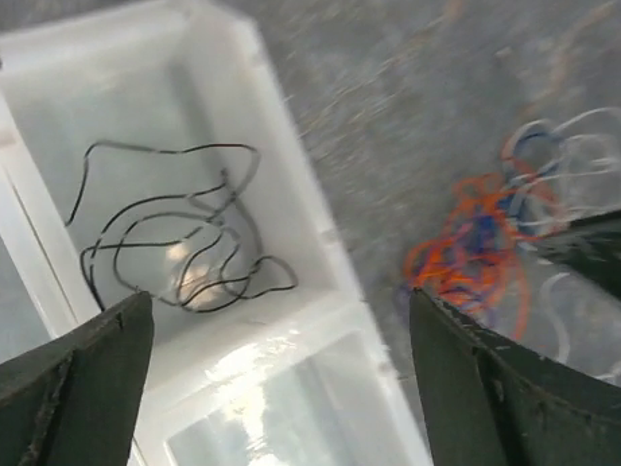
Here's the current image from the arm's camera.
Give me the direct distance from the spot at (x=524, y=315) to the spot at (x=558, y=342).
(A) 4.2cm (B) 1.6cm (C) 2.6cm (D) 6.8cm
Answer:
A
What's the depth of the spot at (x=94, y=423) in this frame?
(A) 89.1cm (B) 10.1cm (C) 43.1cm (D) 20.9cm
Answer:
B
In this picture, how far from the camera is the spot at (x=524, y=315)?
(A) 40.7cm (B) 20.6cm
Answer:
A
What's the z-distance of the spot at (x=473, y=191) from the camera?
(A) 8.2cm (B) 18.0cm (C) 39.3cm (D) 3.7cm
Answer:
C
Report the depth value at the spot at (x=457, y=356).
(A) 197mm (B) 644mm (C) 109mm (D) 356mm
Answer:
C
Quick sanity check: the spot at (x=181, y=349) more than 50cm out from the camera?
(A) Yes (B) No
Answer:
B
